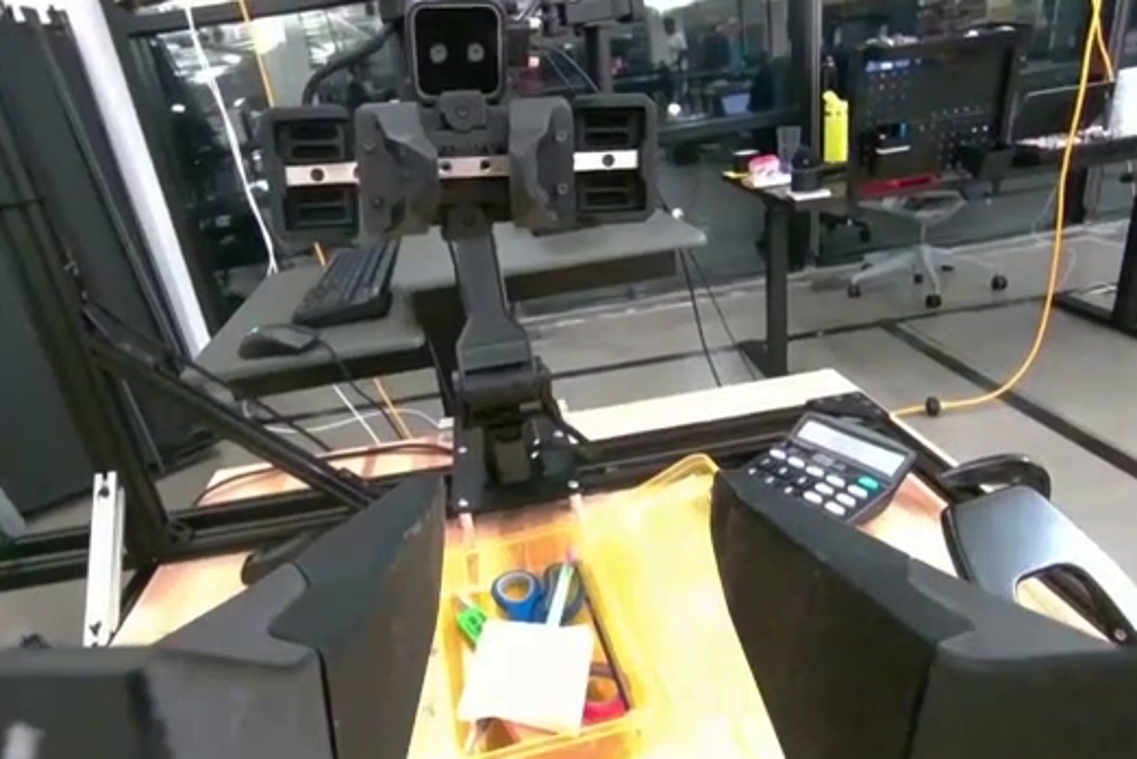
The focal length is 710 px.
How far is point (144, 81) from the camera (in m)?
3.21
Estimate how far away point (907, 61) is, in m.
2.00
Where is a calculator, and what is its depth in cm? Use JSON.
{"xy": [838, 466], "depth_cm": 61.9}
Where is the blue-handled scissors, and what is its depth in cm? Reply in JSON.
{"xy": [522, 592], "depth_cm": 55.7}
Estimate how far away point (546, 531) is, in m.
0.62
